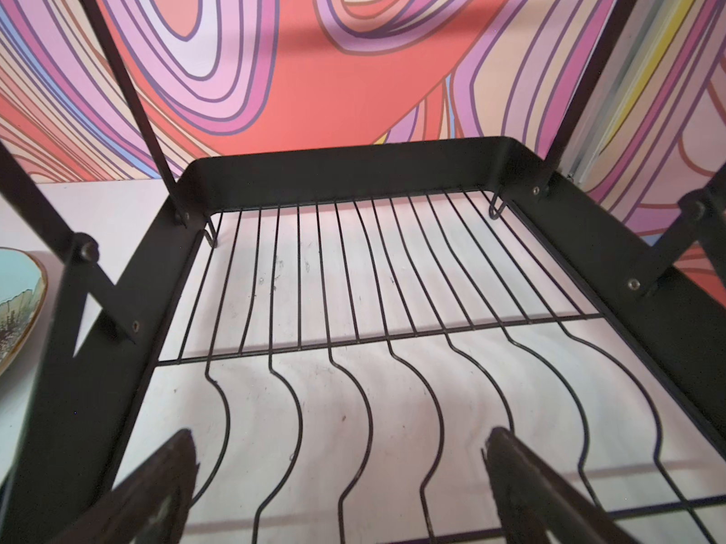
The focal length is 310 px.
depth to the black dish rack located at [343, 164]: 26.3 cm
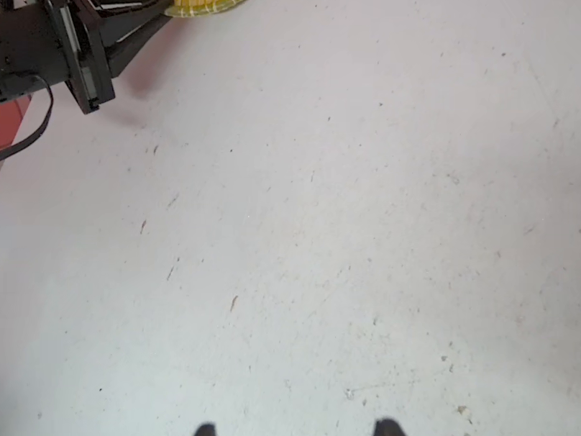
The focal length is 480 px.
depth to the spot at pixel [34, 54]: 34.1 cm
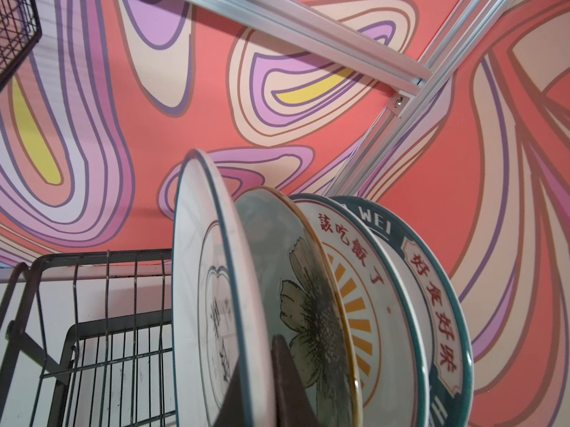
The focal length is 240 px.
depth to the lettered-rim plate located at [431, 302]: 16.1 cm
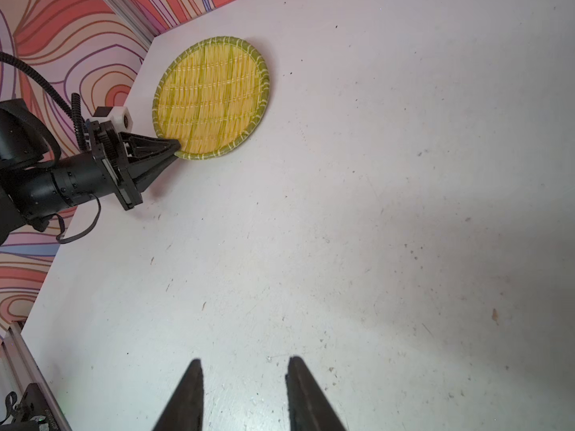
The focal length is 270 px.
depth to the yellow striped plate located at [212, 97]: 41.4 cm
